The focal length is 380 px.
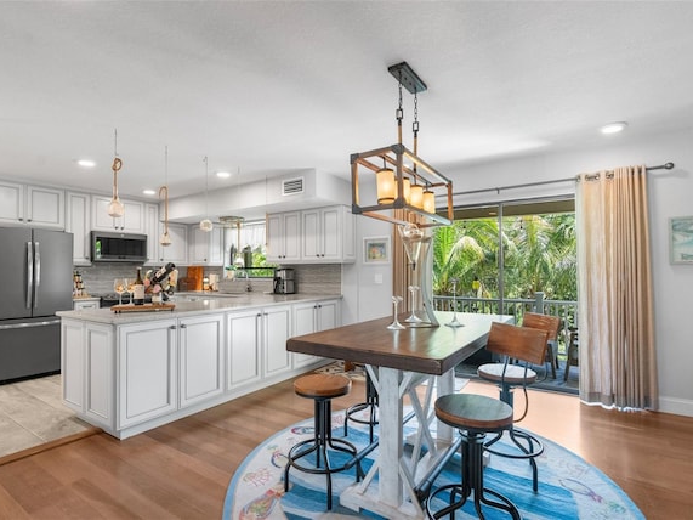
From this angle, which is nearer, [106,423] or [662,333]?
[106,423]

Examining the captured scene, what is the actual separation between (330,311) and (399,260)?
3.91 ft

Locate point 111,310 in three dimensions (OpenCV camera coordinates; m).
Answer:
(-2.05, 0.44, 3.29)

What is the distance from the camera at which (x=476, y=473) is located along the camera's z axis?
1.88m

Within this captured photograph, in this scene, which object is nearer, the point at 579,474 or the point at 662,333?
the point at 579,474

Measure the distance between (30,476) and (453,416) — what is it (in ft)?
8.61

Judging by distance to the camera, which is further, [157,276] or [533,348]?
[157,276]

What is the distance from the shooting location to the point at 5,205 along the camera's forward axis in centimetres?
458

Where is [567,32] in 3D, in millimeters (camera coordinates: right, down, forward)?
(1134, -1168, 1955)

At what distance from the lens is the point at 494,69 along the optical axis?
2.33 metres

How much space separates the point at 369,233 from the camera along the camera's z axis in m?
5.13

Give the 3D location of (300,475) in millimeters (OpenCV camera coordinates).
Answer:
(-291, 1358, 2384)

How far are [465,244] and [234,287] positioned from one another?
384cm

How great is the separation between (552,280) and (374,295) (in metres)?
2.68

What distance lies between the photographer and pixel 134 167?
14.2 feet

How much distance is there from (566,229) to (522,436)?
3.93 m

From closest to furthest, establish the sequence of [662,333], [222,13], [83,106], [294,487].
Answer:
[222,13] → [294,487] → [83,106] → [662,333]

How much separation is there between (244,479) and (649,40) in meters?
3.39

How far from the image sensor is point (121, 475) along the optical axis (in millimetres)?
2375

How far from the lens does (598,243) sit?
367 centimetres

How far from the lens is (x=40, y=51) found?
6.77 feet

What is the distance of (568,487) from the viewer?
2.25 meters

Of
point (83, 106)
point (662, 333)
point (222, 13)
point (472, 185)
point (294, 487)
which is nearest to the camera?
point (222, 13)
